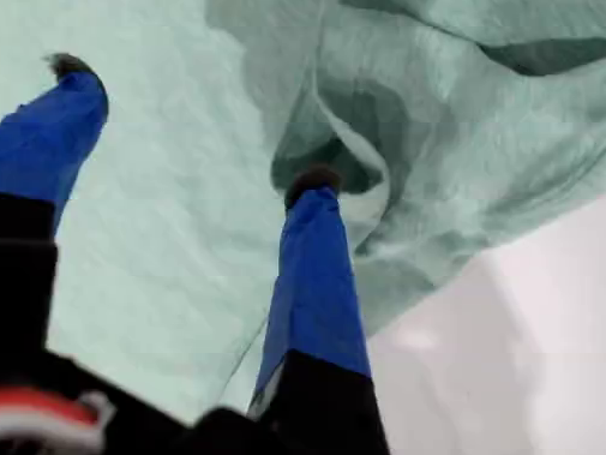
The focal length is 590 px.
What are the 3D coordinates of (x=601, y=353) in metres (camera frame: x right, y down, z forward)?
(0.122, 0.052, 0.246)

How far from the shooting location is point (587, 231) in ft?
0.748

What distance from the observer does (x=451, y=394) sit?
279 mm

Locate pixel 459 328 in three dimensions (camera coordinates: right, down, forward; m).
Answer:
(0.070, 0.045, 0.266)

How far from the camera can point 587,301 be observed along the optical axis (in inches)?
9.43

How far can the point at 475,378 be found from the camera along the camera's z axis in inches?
10.68

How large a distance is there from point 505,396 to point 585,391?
32 millimetres

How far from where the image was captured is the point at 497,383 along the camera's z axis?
268 millimetres

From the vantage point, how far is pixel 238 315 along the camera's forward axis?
1.063 feet

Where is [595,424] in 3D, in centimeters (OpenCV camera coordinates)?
(12.6, 8.5, 25.8)

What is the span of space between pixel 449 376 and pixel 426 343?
1.9 centimetres

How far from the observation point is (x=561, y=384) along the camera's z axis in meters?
0.257

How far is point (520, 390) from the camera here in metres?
0.265

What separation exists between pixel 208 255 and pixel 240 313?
3.7 centimetres

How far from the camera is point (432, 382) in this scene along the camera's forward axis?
0.280 m
